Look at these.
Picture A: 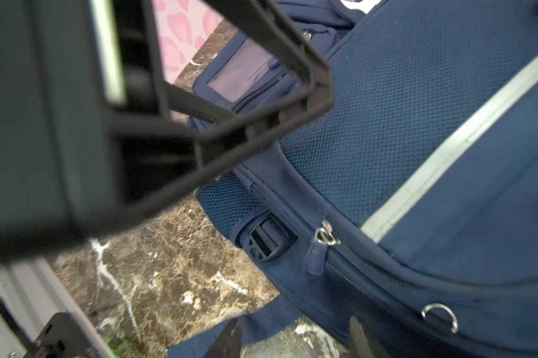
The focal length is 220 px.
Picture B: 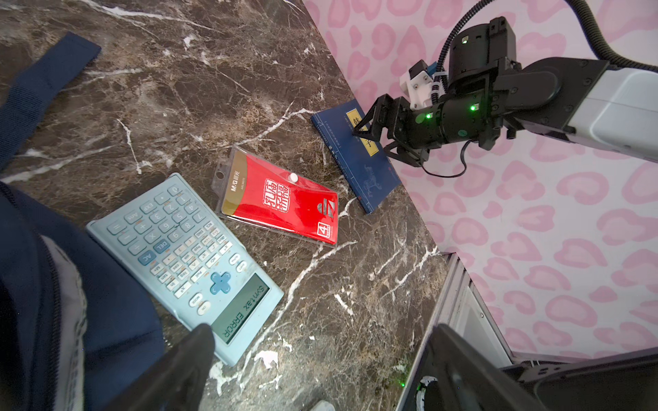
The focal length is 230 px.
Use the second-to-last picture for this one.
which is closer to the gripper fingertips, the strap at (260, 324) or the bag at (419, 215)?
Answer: bag
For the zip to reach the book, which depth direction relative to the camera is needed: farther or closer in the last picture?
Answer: farther
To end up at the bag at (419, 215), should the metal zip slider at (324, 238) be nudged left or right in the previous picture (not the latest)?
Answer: right
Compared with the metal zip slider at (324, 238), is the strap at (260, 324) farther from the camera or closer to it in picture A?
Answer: farther
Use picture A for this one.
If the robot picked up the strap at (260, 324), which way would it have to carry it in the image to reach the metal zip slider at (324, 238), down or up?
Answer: up
